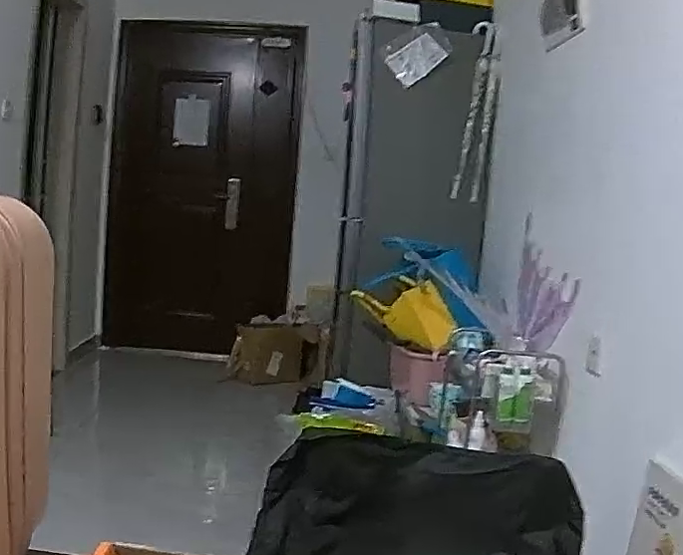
I need to know: is point [200, 389] nearer the camera than point [439, 85] is?
[1] Yes [2] No
Answer: 2
I need to know: is point [221, 544] nearer the camera than point [211, 337] is?
[1] No [2] Yes
Answer: 2
I need to know: is point [497, 471] nearer the camera than point [375, 389] is?
[1] Yes [2] No
Answer: 1
In three-dimensional space, how far apart are point [497, 471] and point [200, 389]?
[1] 15.3 ft [2] 6.1 ft [3] 9.6 ft
Answer: 3
How far would I have to move to get from point [221, 544] to point [375, 389] in a straight line?
[1] 13.1 ft [2] 3.2 ft [3] 6.5 ft [4] 26.5 ft
Answer: 2
Range to point [170, 329]?
[1] 33.7 ft [2] 15.4 ft [3] 73.9 ft
Answer: 2
